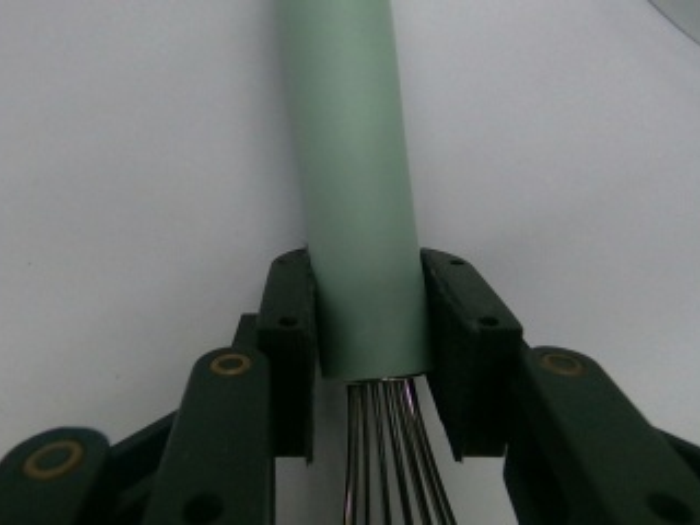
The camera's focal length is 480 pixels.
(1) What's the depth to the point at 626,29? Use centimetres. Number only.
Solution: 12
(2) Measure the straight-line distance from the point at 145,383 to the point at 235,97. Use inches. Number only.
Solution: 3
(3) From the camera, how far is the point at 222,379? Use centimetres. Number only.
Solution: 7
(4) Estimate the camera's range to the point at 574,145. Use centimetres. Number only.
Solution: 12
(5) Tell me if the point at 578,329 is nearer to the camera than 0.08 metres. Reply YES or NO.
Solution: NO
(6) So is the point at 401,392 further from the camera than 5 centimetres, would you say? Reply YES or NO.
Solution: YES
